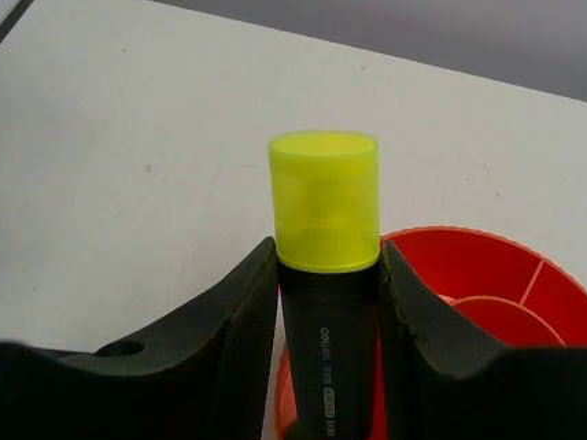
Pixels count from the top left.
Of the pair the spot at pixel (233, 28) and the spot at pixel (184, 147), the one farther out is the spot at pixel (233, 28).
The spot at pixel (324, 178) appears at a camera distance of 12 centimetres.
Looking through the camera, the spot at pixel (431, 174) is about 37 centimetres away.
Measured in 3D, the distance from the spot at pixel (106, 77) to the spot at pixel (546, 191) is 33 centimetres.
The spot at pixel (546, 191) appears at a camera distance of 37 centimetres.
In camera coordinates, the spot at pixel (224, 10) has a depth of 47 centimetres.
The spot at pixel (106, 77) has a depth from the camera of 39 centimetres.
